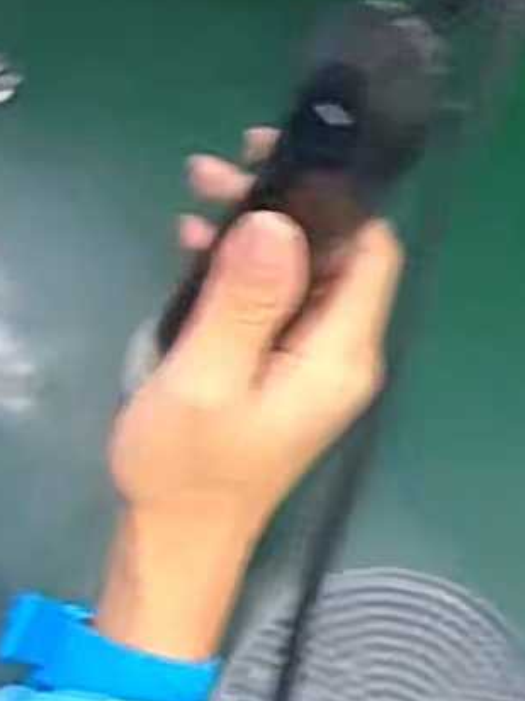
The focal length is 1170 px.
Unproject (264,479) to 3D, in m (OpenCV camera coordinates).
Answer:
(0.001, 0.035, 0.331)

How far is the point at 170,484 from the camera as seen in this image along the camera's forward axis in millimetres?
332

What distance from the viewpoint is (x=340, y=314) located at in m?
0.330

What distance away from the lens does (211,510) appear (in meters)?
0.331

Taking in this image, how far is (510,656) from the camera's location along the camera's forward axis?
404 millimetres

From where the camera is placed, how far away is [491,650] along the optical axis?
40.5 centimetres

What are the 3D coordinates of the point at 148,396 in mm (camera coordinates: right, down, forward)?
(-31, 12, 322)

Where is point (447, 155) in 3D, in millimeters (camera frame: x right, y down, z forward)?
(73, -77, 456)

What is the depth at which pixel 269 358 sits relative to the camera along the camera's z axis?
0.326m

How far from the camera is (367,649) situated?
1.343ft

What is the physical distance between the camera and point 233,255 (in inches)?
12.13

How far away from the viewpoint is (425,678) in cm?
40.5
